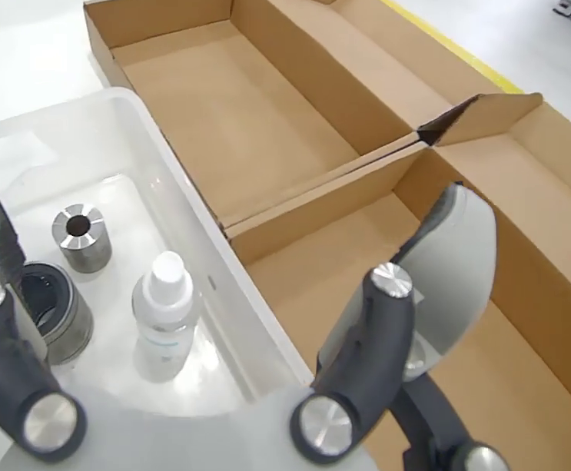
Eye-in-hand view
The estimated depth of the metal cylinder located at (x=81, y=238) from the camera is 24.6 cm.
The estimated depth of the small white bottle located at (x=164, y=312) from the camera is 18.2 cm.
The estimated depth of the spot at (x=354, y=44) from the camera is 46.2 cm.
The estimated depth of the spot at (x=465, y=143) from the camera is 39.1 cm.
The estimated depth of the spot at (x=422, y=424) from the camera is 9.2 cm.
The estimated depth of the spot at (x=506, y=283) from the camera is 34.9 cm.
